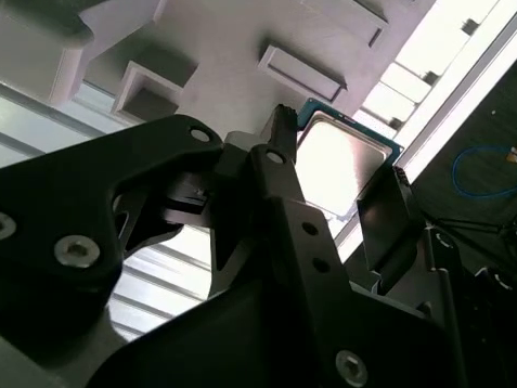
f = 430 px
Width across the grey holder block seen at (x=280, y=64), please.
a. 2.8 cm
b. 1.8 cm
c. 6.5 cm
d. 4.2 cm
b
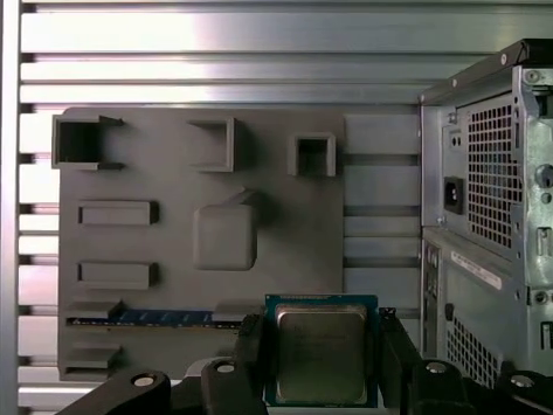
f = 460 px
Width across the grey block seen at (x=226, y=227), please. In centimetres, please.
2.9 cm
